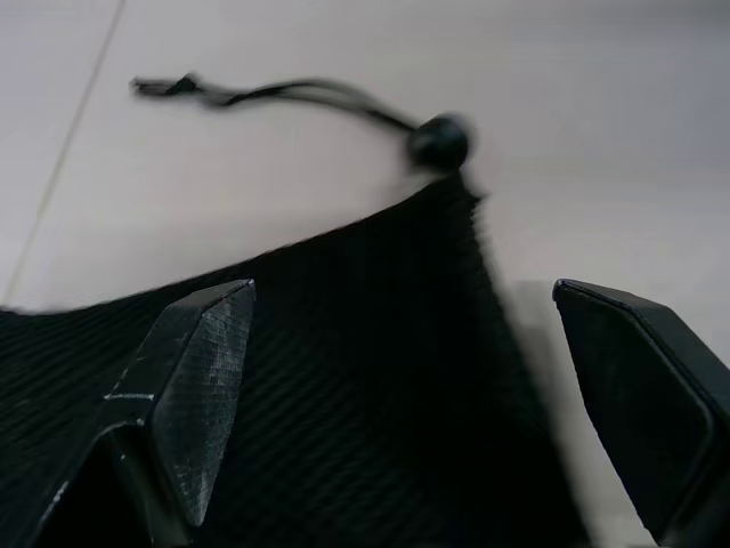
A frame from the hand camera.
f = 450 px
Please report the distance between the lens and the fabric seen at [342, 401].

About 3.6 in.

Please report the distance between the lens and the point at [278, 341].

About 4.0 in.

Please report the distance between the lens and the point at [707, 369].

About 2.4 in.

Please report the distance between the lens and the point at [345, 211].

About 5.1 in.

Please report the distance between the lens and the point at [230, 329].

About 3.5 in.

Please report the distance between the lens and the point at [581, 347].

About 3.4 in.

